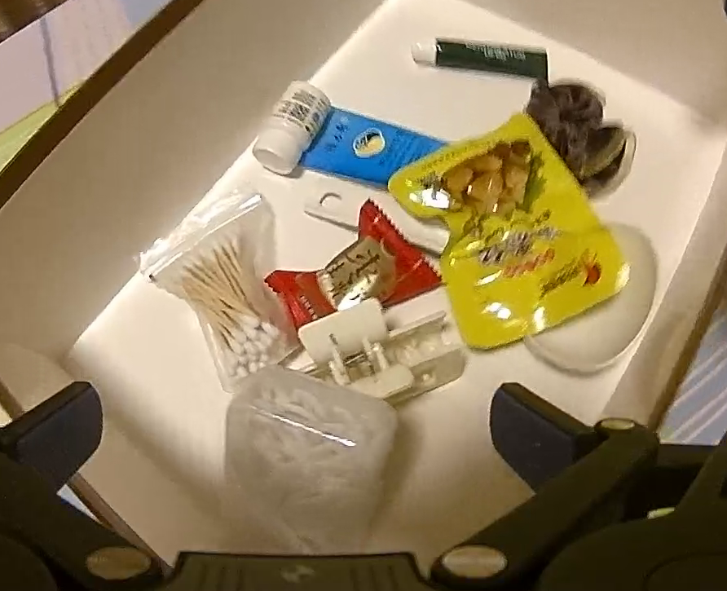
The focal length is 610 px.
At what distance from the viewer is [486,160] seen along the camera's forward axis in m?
0.281

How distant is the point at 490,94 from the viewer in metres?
0.337

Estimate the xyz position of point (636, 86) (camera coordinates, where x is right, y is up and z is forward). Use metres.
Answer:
(0.169, 0.122, 0.328)

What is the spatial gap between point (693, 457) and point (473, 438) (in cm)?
18.4

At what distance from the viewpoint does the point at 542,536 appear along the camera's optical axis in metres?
0.068

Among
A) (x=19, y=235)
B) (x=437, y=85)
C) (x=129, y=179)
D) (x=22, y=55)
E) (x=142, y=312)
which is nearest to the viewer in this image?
(x=19, y=235)

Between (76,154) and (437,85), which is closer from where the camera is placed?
(76,154)

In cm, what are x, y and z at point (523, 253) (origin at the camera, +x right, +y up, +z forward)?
(7.2, 1.8, 26.7)

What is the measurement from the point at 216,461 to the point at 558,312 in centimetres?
17.1

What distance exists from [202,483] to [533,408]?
19.6 cm

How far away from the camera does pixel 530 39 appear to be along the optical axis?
0.350 meters

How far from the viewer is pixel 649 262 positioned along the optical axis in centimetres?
24.6

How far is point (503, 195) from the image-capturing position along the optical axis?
0.900 feet

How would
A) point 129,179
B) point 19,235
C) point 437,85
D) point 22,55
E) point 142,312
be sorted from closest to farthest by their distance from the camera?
1. point 19,235
2. point 129,179
3. point 142,312
4. point 437,85
5. point 22,55

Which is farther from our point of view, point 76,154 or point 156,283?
point 156,283

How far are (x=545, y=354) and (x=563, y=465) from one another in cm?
16.3

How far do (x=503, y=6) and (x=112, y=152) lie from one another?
0.839 ft

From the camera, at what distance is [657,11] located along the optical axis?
0.275m

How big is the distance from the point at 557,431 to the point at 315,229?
0.224 metres

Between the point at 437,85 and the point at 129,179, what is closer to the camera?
the point at 129,179

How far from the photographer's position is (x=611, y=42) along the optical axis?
317mm

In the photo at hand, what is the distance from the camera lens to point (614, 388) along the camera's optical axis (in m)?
0.265

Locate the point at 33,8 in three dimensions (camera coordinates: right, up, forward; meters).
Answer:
(-0.760, 0.663, 1.150)
